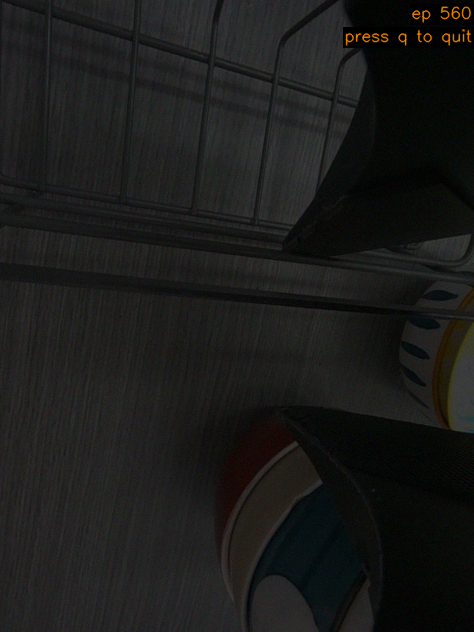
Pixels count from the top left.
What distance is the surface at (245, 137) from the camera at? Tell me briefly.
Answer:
Maybe 19.8 cm.
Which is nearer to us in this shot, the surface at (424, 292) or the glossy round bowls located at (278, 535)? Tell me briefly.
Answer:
The glossy round bowls located at (278, 535) is nearer.
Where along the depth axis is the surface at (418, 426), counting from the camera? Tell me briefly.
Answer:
The surface at (418, 426) sits about 11.6 cm away.
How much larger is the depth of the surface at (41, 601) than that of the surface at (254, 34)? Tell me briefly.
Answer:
Depth difference is 3.1 cm.
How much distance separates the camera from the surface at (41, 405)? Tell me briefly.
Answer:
The depth is 19.4 cm.
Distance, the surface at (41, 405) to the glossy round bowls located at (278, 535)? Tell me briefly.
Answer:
They're about 12.6 cm apart.
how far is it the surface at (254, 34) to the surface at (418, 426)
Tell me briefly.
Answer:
About 18.5 cm.
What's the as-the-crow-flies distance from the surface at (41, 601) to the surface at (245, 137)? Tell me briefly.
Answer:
Roughly 27.1 cm.
